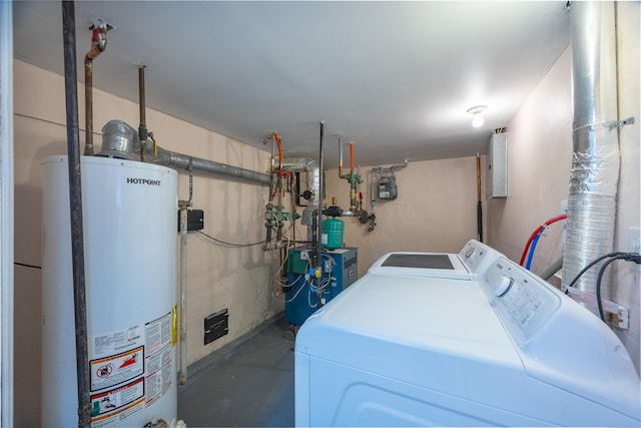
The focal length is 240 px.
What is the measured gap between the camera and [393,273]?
1.34 metres

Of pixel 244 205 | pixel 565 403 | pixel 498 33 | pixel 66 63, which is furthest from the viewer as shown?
pixel 244 205

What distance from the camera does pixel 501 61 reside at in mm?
1216

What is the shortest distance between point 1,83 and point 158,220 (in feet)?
1.82

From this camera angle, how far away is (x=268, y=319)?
289cm

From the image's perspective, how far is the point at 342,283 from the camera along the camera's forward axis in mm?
2441

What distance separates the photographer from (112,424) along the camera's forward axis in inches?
33.7

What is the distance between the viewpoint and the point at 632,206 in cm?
72

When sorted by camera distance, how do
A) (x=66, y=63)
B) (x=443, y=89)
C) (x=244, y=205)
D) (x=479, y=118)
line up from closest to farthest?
(x=66, y=63), (x=443, y=89), (x=479, y=118), (x=244, y=205)

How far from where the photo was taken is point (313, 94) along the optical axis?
155cm

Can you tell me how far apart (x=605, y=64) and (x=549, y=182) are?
0.68m

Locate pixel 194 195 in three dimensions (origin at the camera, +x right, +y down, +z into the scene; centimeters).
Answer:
(-107, -15, 203)

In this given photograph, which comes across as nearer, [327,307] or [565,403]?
[565,403]

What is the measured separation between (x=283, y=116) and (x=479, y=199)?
2.76 metres

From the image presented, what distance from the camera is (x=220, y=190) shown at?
2289 millimetres

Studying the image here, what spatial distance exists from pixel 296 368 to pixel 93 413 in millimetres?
749

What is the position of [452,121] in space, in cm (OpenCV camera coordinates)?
(112, -78, 203)

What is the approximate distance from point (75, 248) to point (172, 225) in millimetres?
365

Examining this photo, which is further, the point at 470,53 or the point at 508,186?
the point at 508,186

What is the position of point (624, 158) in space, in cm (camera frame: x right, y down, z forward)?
(95, -17, 75)

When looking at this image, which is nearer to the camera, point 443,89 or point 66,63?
point 66,63

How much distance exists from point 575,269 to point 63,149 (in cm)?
240

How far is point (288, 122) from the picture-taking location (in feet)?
6.61
